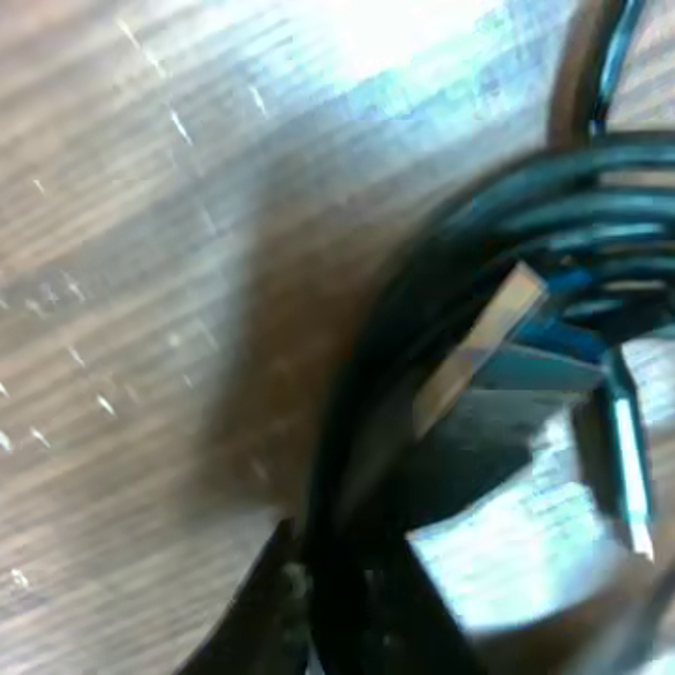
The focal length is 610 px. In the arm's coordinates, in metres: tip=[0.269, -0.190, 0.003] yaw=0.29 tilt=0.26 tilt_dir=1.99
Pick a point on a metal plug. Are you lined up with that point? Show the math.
Metal plug: at (619, 460)
Going straight down, the gripper lands at: (348, 554)
Gap right in the image ≈ 0.045 m
Gap up in the image ≈ 0.012 m
Image right, in the arm's axes = (cos(yaw), sin(yaw)) = (cos(0.29), sin(0.29)) = (0.958, 0.286)
Image up, in the arm's axes = (-sin(yaw), cos(yaw)) = (-0.286, 0.958)
Move = gap right × image right + gap up × image up = 0.045 × (0.958, 0.286) + 0.012 × (-0.286, 0.958) = (0.040, 0.024) m
New position = tip + move = (0.269, -0.190) + (0.040, 0.024) = (0.309, -0.166) m
Length of the move = √(0.040² + 0.024²) = 0.047 m
Lined up (within 0.02 m)? 0.047 ≥ 0.02, so no
